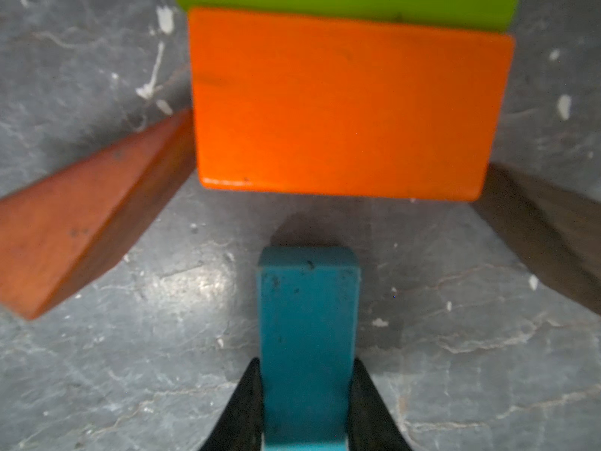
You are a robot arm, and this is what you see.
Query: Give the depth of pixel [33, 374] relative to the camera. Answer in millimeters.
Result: 100 millimeters.
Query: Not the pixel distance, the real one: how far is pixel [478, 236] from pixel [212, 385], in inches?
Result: 4.5 inches.
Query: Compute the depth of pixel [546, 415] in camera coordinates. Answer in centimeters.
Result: 10.9 centimeters.
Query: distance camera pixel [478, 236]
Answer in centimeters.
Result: 8.6 centimeters.
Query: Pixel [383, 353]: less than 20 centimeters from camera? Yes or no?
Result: Yes.
